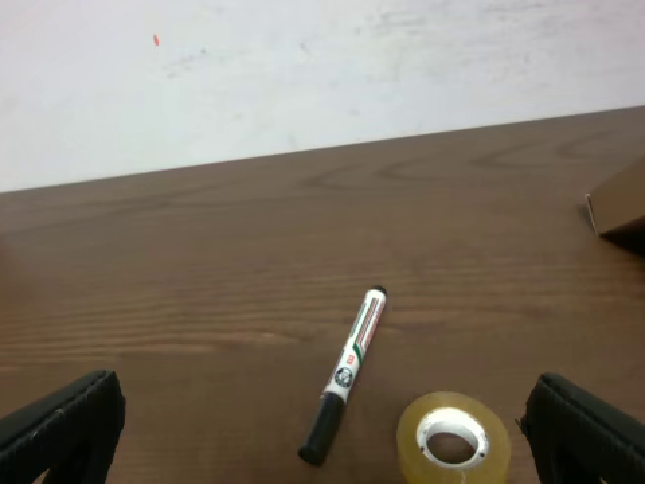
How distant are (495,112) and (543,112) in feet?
0.211

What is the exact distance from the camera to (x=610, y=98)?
565 mm

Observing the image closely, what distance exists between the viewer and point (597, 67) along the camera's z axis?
54.3 cm

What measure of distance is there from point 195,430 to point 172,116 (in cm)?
43.9

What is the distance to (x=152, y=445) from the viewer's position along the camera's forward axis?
0.262 metres

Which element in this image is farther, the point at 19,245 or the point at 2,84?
the point at 2,84

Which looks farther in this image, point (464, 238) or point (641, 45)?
point (641, 45)

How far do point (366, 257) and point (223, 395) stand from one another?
17.0cm

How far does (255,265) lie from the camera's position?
0.402 meters

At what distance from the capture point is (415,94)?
1.841 ft

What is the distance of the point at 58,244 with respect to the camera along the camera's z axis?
19.39 inches

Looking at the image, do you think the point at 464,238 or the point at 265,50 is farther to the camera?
the point at 265,50

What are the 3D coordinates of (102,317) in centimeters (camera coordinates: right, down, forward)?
(-18.8, 6.5, 37.0)

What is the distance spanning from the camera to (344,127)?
0.586 meters

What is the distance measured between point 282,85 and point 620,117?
43.2 centimetres

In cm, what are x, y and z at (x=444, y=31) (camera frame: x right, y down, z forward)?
(14.5, -25.1, 51.9)

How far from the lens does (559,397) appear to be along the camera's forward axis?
0.083 meters
